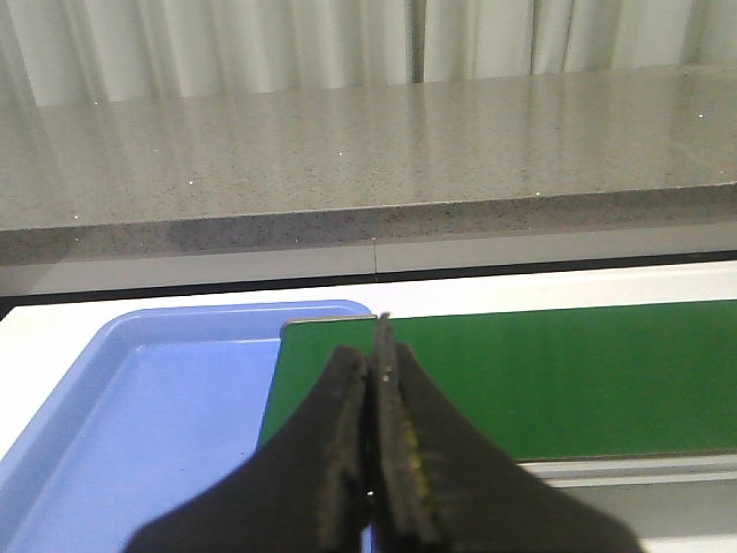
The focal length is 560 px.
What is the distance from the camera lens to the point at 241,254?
62.6 centimetres

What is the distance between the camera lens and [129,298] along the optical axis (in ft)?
2.140

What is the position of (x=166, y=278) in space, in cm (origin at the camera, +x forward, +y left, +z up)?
(64.0, 22.9, -3.1)

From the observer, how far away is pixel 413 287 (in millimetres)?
630

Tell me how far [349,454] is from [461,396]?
0.308 metres

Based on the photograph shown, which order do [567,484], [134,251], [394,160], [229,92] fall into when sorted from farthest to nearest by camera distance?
[229,92] → [394,160] → [134,251] → [567,484]

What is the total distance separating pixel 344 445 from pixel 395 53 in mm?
1048

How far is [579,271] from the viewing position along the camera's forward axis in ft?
2.083

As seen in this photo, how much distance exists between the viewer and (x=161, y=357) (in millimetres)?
541

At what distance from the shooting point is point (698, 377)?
37.4 centimetres

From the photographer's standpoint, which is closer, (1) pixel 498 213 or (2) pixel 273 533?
(2) pixel 273 533

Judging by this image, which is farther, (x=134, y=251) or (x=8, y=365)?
(x=134, y=251)

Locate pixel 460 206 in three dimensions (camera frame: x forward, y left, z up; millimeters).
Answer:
(600, -96, 47)

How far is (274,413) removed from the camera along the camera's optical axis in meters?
0.379

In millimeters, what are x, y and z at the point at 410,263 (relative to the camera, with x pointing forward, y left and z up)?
(636, -46, -14)

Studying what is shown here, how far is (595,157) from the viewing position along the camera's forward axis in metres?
0.692

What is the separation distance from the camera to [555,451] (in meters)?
0.329

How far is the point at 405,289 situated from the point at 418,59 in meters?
0.593

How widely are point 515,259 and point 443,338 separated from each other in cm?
23.3

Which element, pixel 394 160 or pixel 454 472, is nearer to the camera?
pixel 454 472

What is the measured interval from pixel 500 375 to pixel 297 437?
13.08 inches

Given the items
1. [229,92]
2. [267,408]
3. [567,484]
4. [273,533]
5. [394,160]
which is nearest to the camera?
[273,533]

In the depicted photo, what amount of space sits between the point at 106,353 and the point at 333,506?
51.5 cm
